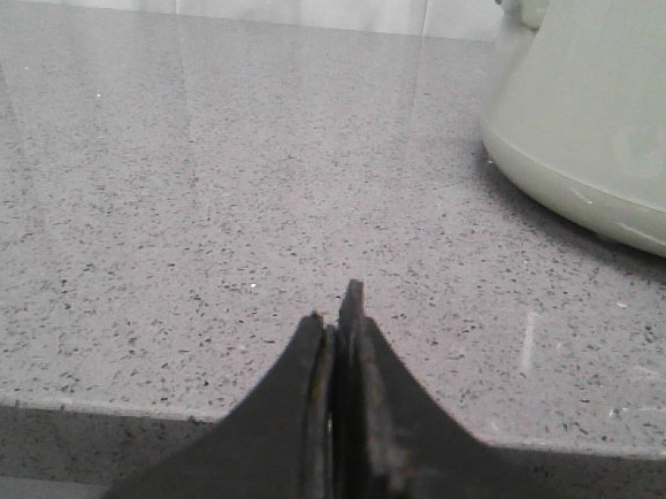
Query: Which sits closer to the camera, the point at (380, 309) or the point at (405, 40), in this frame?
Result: The point at (380, 309).
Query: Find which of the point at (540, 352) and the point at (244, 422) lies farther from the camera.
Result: The point at (540, 352).
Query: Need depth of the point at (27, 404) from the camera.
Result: 183 mm.
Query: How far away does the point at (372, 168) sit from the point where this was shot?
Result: 357 mm.
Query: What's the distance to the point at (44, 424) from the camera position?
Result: 184 mm.
